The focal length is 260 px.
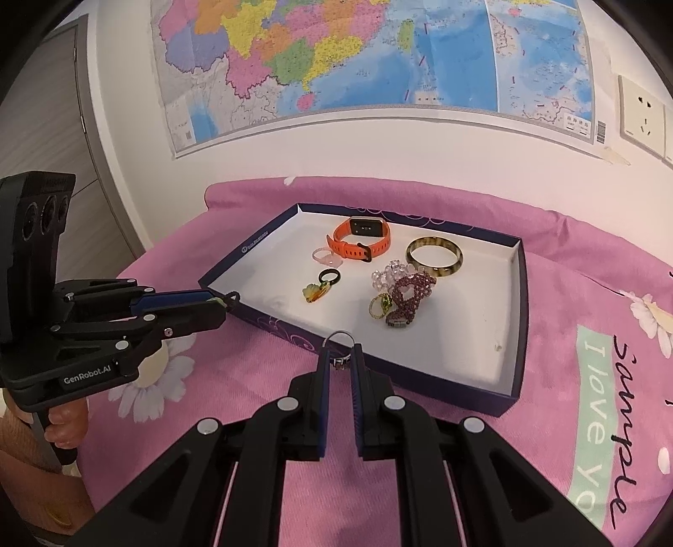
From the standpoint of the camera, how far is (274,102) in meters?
0.344

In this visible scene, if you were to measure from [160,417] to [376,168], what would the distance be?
1.329ft

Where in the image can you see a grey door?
(42,126)

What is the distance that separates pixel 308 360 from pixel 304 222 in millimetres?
221

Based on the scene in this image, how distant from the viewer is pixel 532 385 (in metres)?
0.142

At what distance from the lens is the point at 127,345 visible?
0.086 m

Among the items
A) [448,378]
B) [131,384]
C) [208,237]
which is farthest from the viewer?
[208,237]

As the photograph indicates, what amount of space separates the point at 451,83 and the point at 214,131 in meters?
0.486

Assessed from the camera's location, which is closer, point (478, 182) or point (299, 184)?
point (478, 182)

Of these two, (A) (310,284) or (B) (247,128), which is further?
(B) (247,128)

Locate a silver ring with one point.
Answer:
[339, 340]

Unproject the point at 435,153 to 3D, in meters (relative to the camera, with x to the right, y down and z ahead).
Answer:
(0.130, -0.184, 0.290)

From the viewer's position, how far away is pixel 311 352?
0.202m

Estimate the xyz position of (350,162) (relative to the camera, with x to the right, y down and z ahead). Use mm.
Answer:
(19, -200, 365)

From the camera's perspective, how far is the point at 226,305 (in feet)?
0.516

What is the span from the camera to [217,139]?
0.459 meters

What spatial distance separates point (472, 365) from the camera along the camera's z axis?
16.7 centimetres

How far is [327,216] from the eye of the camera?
13.35 inches

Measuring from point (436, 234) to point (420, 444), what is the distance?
10.05 inches
